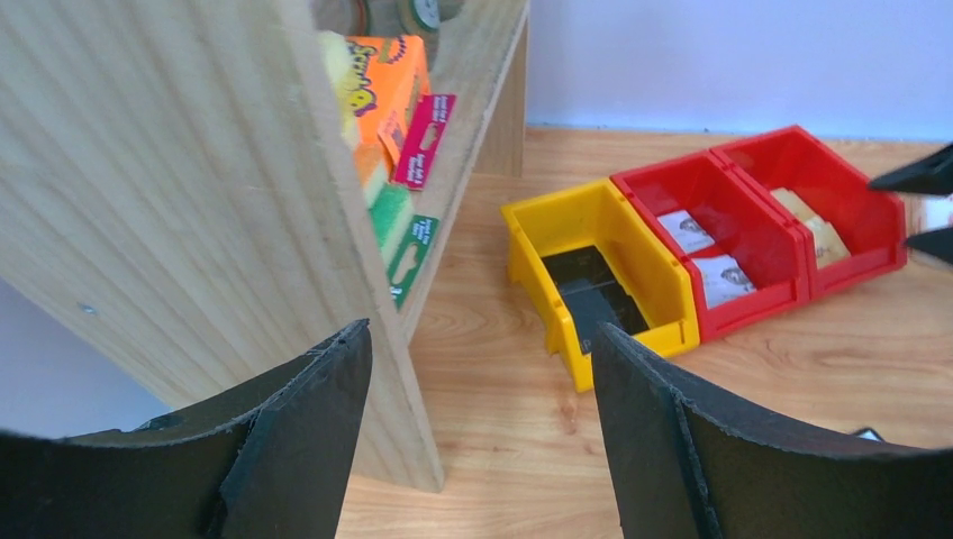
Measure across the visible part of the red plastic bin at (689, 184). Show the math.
Real span ≈ 18.0 cm
Edges: (679, 157), (768, 316)
Span in pixels = √((768 − 679)² + (316 − 157)²) = 182 px
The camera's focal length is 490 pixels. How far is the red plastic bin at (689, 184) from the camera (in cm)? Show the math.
Depth = focal length × real span / span in pixels = 490 × 18.0 / 182 = 48.5 cm
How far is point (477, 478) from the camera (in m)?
0.383
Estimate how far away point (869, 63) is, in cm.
58.8
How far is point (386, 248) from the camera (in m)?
0.234
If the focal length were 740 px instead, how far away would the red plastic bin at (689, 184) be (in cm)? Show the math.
Depth = focal length × real span / span in pixels = 740 × 18.0 / 182 = 73.2 cm
